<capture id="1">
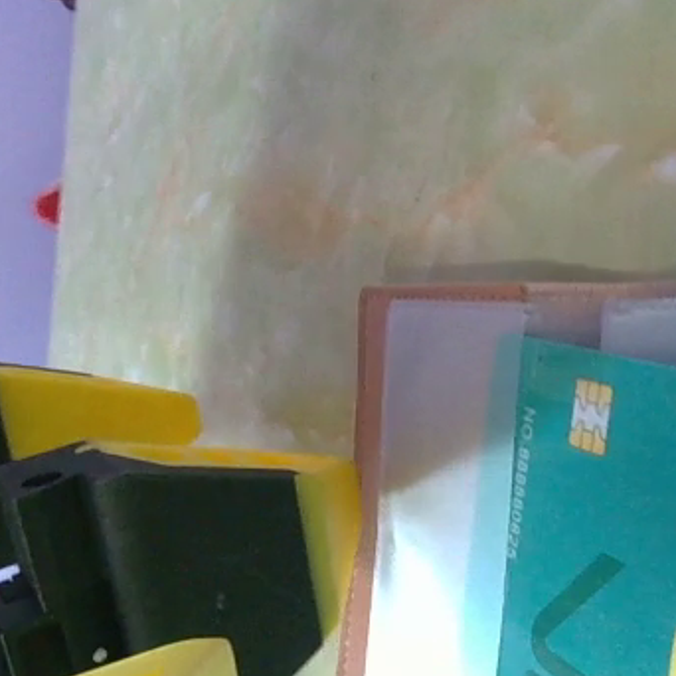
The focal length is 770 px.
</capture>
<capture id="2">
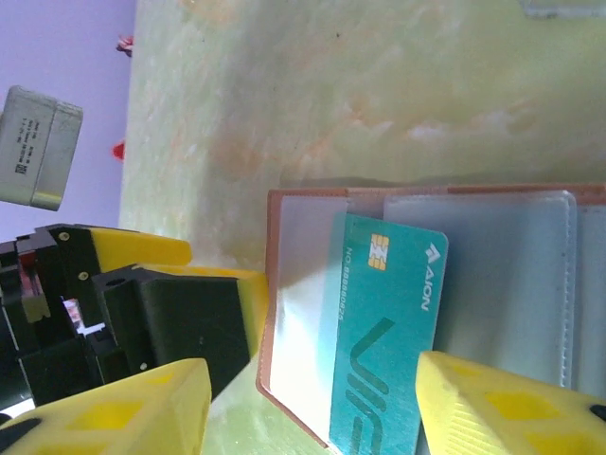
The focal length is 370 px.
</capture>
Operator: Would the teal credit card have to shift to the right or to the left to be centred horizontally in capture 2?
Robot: left
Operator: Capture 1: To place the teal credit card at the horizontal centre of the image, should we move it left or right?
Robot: left
